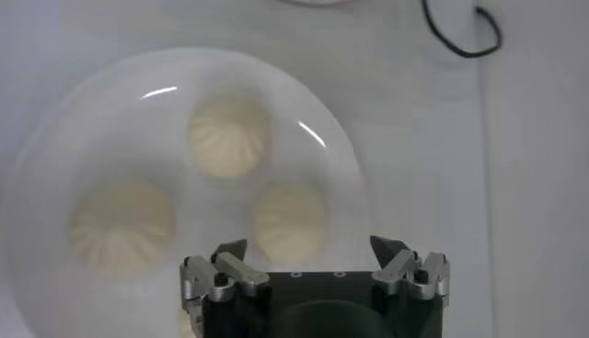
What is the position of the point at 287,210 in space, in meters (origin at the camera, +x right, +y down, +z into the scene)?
(-0.010, 0.039, 0.332)

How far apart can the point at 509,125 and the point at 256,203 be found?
0.407 metres

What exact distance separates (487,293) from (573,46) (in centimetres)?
47.6

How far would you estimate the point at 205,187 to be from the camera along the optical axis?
0.997 ft

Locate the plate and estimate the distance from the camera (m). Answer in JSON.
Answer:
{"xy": [138, 101], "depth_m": 0.281}

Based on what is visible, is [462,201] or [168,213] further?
[462,201]

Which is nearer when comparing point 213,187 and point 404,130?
point 213,187

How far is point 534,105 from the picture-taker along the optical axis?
0.483m

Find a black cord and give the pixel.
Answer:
(467, 54)

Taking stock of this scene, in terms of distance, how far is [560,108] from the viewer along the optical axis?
1.673ft

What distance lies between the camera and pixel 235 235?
30.9 centimetres

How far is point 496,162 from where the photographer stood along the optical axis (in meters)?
0.451

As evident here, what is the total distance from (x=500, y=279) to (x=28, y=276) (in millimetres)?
545

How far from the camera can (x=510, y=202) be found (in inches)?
17.41

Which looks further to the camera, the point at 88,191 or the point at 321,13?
the point at 321,13

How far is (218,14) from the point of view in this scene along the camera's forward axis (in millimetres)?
337

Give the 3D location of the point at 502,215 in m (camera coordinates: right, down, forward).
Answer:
(0.299, 0.059, 0.438)

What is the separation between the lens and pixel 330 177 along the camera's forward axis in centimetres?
35.0

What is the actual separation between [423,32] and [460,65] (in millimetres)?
82

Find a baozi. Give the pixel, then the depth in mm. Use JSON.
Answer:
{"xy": [291, 220], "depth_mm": 332}
